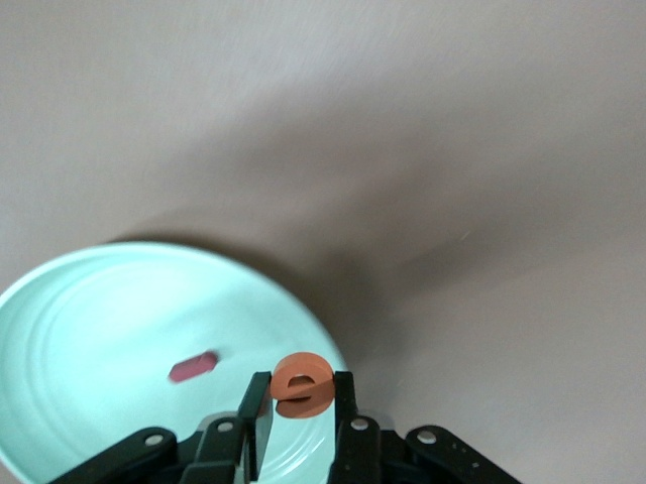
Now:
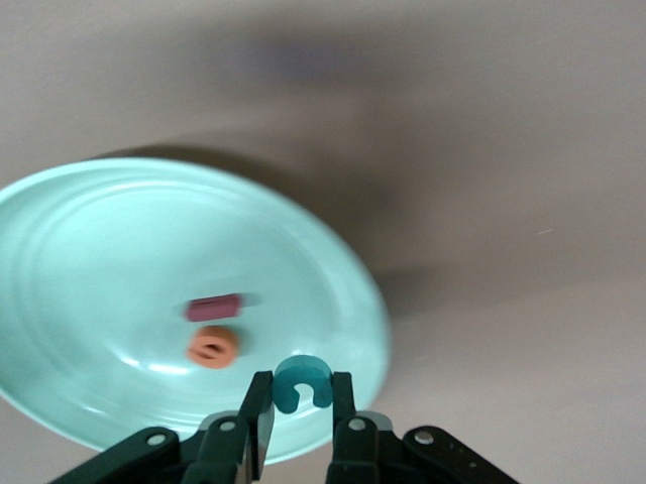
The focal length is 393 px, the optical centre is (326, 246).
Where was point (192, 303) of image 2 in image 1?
[170, 361]
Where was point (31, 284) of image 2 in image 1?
[37, 364]
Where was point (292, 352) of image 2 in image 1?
hidden
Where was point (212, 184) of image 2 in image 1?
[158, 251]
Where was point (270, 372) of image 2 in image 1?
on the gripper
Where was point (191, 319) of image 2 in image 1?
[173, 378]
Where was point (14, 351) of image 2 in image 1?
[27, 428]
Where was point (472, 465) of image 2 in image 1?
on the gripper
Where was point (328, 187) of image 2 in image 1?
[261, 239]
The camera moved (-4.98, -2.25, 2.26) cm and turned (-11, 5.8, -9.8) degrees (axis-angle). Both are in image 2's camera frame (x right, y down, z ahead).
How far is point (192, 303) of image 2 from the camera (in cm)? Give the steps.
In image 1: (170, 361)
Lens distortion: small
Corrected for the turn = (170, 361) rotated by (11, -5.8, 9.8) degrees = (116, 255)
Disparity in x = 116 - 192 = -76 px
Pixels from centre = 116 - 326 = -210 px
Depth = (focal length × move right - pixels from centre × move ahead) / disparity = (393 × (-4.98) - (-210) × 2.26) / (-76) = (-1957.14 - (-474.6)) / (-76) = -1482.54 / (-76) = 19.5 cm
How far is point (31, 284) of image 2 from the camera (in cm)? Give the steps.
In image 1: (37, 364)
Lens distortion: small
Corrected for the turn = (37, 364) rotated by (11, -5.8, 9.8) degrees = (-31, 236)
Disparity in x = -31 - 31 = -62 px
Pixels from centre = -31 - 326 = -357 px
Depth = (focal length × move right - pixels from centre × move ahead) / disparity = (393 × (-4.98) - (-357) × 2.26) / (-62) = (-1957.14 - (-806.82)) / (-62) = -1150.32 / (-62) = 18.6 cm
